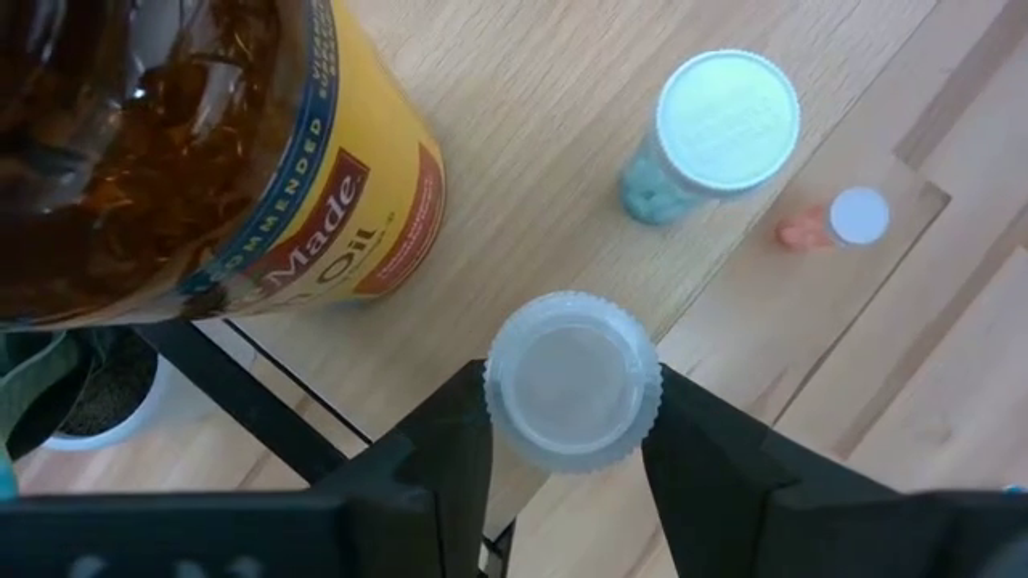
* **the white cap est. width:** 3.0 cm.
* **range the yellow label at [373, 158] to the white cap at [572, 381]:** 5.3 cm.
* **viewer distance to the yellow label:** 9.3 cm.
